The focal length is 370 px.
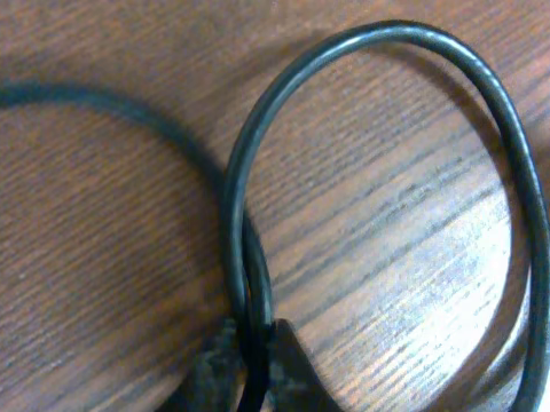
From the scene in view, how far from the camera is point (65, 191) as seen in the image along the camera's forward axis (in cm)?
9.4

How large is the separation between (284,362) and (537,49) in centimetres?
12.8

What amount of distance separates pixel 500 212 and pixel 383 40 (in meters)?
0.064

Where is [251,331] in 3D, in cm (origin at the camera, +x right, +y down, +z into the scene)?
(-0.6, 3.3, 9.7)

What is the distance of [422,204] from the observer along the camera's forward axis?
0.112m

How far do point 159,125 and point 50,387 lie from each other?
0.238 feet

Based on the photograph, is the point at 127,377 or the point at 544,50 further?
the point at 544,50

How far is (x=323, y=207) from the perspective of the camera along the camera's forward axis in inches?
4.21

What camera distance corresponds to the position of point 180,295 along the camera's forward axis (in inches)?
3.86

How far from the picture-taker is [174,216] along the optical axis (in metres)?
0.099

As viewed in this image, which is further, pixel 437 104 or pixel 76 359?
pixel 437 104

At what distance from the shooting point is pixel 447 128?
116 mm

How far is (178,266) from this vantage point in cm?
9.8

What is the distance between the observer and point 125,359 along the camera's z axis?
94mm

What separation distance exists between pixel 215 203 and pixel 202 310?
2.9cm

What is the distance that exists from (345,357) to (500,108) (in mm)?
89

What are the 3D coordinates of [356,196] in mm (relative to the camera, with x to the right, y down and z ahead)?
(24, -3, 109)

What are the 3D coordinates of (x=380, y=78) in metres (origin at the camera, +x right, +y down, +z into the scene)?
(0.032, -0.038, 0.113)

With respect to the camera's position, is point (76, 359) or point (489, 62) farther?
point (489, 62)

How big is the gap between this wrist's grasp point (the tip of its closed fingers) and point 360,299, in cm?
3.2

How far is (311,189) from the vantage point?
0.106 meters

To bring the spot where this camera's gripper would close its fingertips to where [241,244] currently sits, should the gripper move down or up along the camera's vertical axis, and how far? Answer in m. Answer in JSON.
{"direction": "up", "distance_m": 0.024}

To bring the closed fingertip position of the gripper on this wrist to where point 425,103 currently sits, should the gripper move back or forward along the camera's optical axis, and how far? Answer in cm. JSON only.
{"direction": "forward", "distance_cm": 2.0}

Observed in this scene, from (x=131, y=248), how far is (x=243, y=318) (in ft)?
0.114

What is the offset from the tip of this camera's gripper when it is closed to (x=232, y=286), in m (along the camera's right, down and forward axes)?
(-0.007, -0.013, 0.002)
